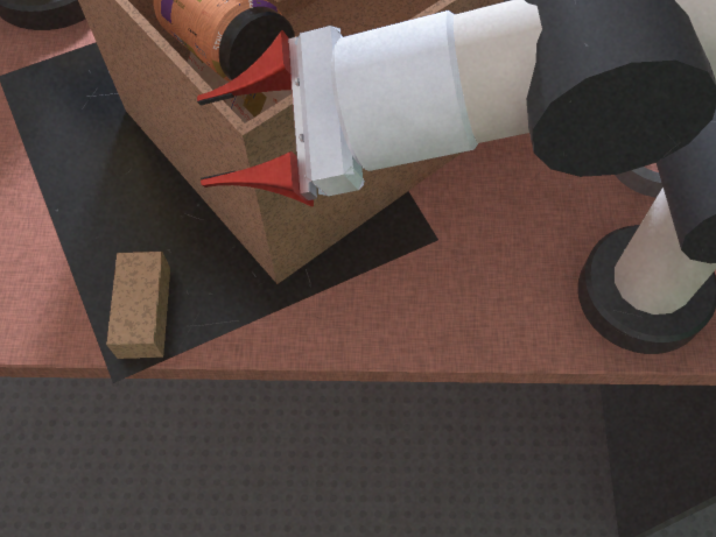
> From the camera's point of view, is the jar at pixel x=216, y=15 more than 11 inches away? Write 1 for yes and 0 for no.
1
> Is the surface at x=695, y=232 more in the foreground than the surface at x=451, y=331? Write 1 for yes and 0 for no.
1
> Please tell me the depth of the box at pixel x=139, y=305 as seen from the camera.
Roughly 26.5 inches.
> At what distance from the camera does the surface at x=362, y=536 appear?
Roughly 58.6 inches.
> Which is farther out, the surface at x=395, y=83 or the surface at x=307, y=261?
The surface at x=307, y=261.
> Please give distance of the box at pixel x=139, y=305 from the surface at x=272, y=1.
Roughly 14.4 inches.
> What distance is the surface at x=272, y=1 from the camera at?
Roughly 32.8 inches.
